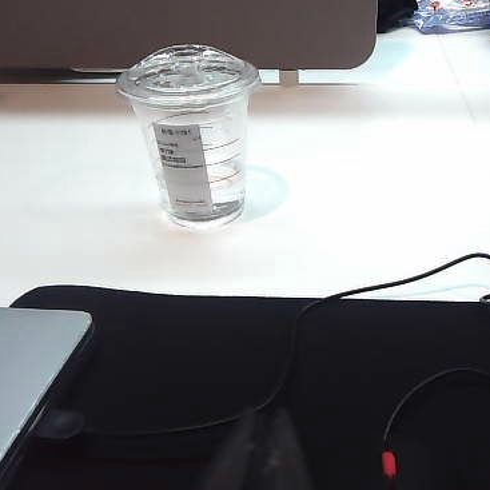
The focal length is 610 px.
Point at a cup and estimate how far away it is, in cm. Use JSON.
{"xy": [186, 91], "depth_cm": 39.6}
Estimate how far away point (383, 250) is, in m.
0.424
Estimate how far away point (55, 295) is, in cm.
37.3
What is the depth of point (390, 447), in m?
0.272
